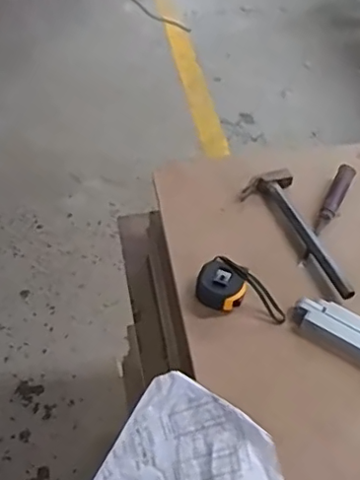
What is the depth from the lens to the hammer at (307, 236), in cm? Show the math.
Edge pixels: (244, 188), (355, 294)
Real span parallel to the image plane: about 26.2 cm
Apparent span = sqrt((355 - 244)^2 + (294 - 188)^2) = 153 px
Focal length: about 570 px
Depth = focal length * real span / apparent span = 570 * 26.2 / 153 = 97.6 cm
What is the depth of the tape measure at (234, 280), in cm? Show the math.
Edge pixels: (195, 291), (285, 316)
Real span parallel to the image plane: about 14.5 cm
Apparent span = sqrt((285 - 195)^2 + (316 - 291)^2) = 93 px
Depth = focal length * real span / apparent span = 570 * 14.5 / 93 = 88.9 cm
